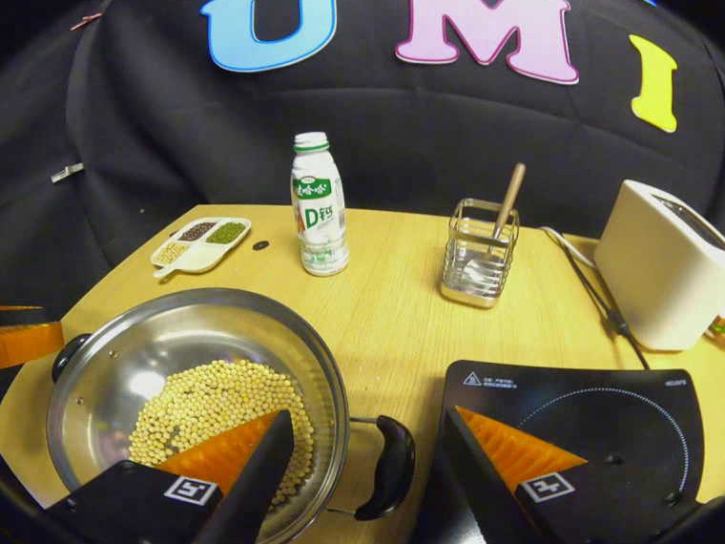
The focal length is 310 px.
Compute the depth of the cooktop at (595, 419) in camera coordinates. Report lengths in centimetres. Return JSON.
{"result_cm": 16.1}
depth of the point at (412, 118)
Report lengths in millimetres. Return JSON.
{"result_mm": 539}
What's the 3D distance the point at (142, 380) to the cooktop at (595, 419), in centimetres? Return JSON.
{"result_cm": 40.8}
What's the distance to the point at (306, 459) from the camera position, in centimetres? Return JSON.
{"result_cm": 17.6}
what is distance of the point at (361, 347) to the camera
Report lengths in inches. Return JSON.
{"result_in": 12.4}
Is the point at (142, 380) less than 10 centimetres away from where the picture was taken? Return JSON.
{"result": false}
